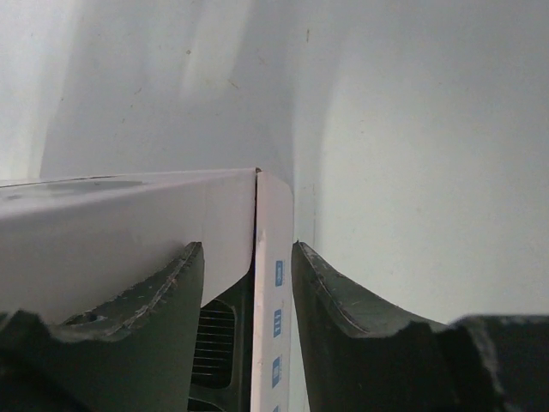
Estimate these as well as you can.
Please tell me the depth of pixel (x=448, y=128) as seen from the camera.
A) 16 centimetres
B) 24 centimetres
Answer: B
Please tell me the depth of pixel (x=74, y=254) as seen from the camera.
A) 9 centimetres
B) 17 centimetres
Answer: A
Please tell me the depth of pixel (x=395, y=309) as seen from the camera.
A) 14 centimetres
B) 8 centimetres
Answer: B
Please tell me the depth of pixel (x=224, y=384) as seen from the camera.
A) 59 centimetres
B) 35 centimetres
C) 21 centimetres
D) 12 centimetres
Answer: C
